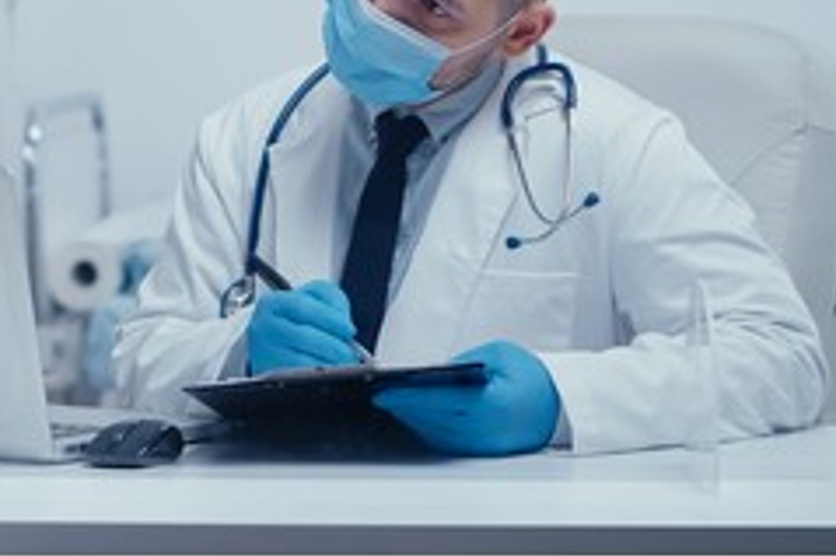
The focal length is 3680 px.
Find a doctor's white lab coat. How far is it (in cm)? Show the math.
Location: (494, 284)
Edges: (173, 222), (802, 305)
Apparent span = sqrt((802 - 173)**2 + (305 - 222)**2) = 634 px
True span ~ 53.4 cm
Distance from the camera = focal length * true span / apparent span = 3680 * 53.4 / 634 = 310.0 cm
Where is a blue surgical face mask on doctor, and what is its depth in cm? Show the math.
Location: (383, 50)
Edges: (327, 15), (442, 92)
Apparent span = sqrt((442 - 327)**2 + (92 - 15)**2) = 138 px
True span ~ 11.6 cm
Distance from the camera = focal length * true span / apparent span = 3680 * 11.6 / 138 = 309.3 cm
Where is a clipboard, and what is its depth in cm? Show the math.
Location: (323, 393)
Edges: (197, 400), (484, 375)
Apparent span = sqrt((484 - 197)**2 + (400 - 375)**2) = 288 px
True span ~ 21.4 cm
Distance from the camera = focal length * true span / apparent span = 3680 * 21.4 / 288 = 273.4 cm
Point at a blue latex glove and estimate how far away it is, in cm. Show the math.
Location: (484, 407)
Edges: (383, 410), (557, 396)
Apparent span = sqrt((557 - 383)**2 + (410 - 396)**2) = 175 px
True span ~ 13.3 cm
Distance from the camera = focal length * true span / apparent span = 3680 * 13.3 / 175 = 279.7 cm
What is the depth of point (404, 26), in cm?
308.1
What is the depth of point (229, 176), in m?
3.226
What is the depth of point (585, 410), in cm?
283.7
